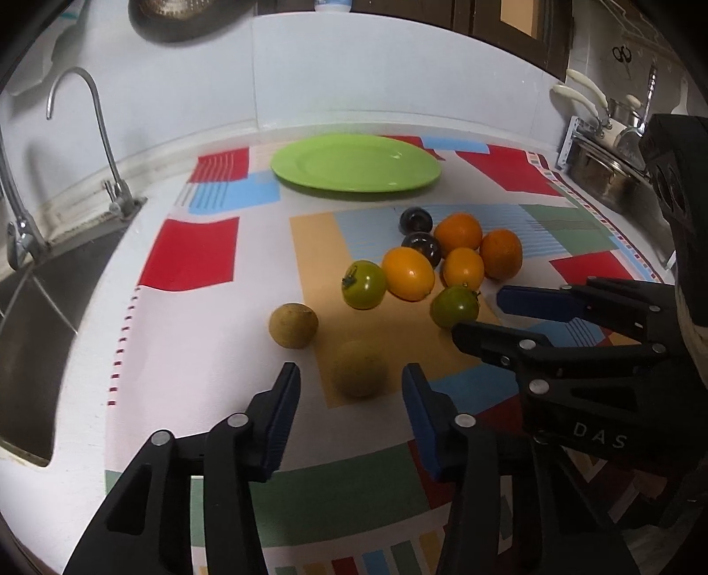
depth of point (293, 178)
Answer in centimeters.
26.5

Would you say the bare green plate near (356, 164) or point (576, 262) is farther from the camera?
bare green plate near (356, 164)

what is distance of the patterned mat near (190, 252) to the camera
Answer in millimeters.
204

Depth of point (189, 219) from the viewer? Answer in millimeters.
234

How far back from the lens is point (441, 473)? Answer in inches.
2.5

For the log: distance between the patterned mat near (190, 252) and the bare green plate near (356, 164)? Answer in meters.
0.235

